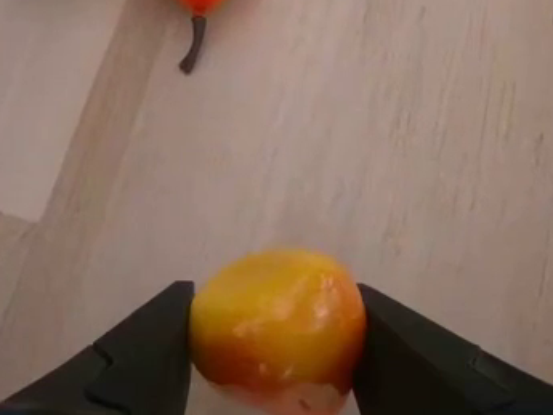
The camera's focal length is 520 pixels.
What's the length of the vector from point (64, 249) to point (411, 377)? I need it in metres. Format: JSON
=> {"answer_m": 0.086}
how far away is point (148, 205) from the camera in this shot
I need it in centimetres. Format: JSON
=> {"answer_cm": 12.9}
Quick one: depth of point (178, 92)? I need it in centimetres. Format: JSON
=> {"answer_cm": 13.7}
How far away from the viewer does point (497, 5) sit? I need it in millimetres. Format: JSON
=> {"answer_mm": 149}
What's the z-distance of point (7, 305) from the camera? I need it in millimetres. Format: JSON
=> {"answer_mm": 120}
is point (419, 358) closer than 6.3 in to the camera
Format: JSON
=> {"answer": true}
